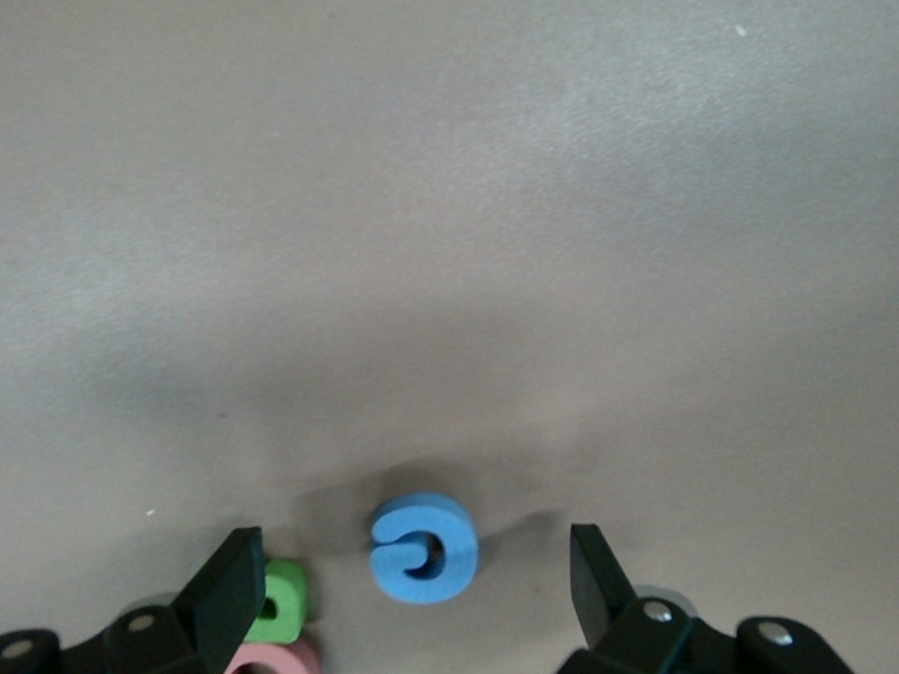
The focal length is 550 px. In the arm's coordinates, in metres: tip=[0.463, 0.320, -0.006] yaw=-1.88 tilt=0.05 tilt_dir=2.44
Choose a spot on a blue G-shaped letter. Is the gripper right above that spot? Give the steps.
Blue G-shaped letter: pixel (423, 532)
Where the gripper would land: (416, 537)
Error right in the picture ~ 0.002 m
Error up in the picture ~ 0.003 m
Picture right, in the arm's axes = (cos(yaw), sin(yaw)) = (cos(-1.88), sin(-1.88)) = (-0.304, -0.953)
Picture up, in the arm's axes = (-sin(yaw), cos(yaw)) = (0.953, -0.304)
Move = error right * picture right + error up * picture up = 0.002 * (-0.304, -0.953) + 0.003 * (0.953, -0.304) = (0.002, -0.003) m
Target = tip + move = (0.463, 0.320) + (0.002, -0.003) = (0.465, 0.317) m
Length of the move = sqrt(0.002**2 + (-0.003)**2) = 0.004 m
Lined up (within 0.02 m)? 0.004 < 0.02, so yes
